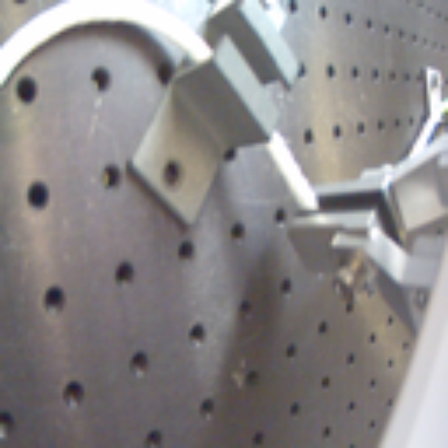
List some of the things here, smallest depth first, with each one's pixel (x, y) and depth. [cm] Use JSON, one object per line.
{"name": "white curved tube", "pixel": [68, 15], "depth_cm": 10.1}
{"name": "grey metal angle bracket", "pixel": [246, 22], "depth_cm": 11.9}
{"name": "grey metal angle bracket", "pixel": [215, 106], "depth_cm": 12.5}

